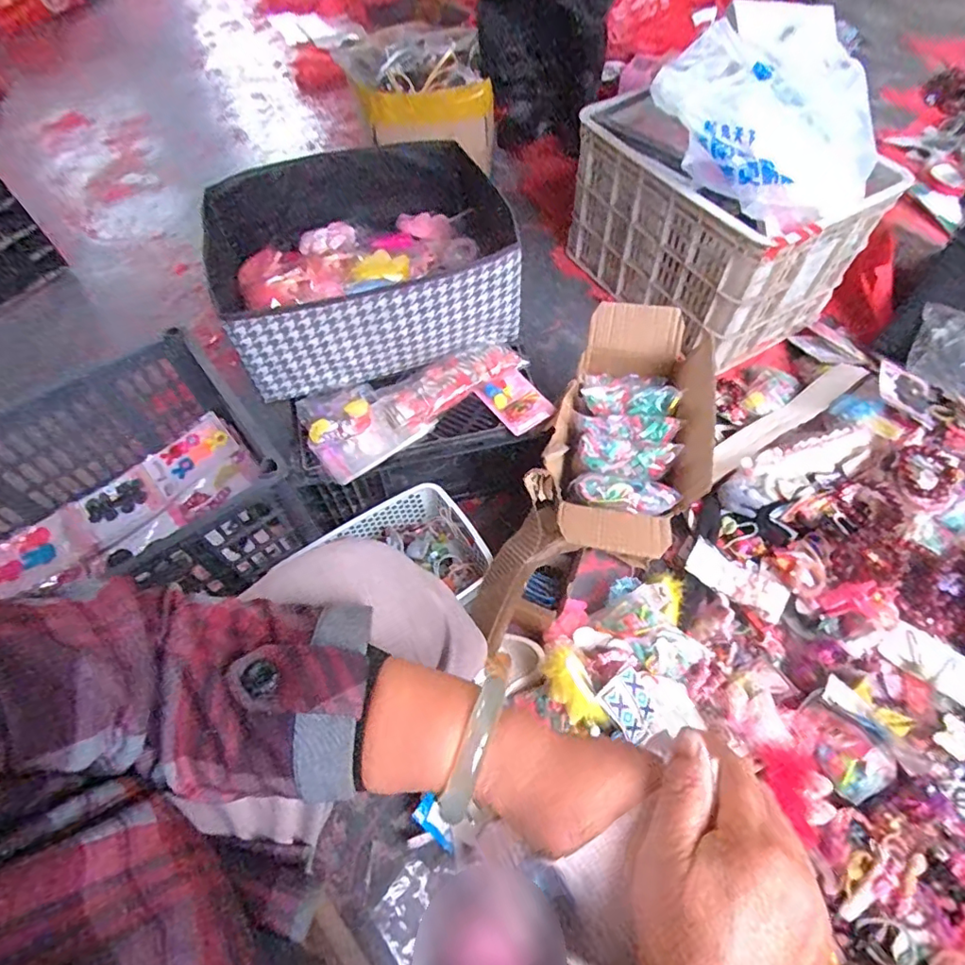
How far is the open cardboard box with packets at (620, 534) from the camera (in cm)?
77.0
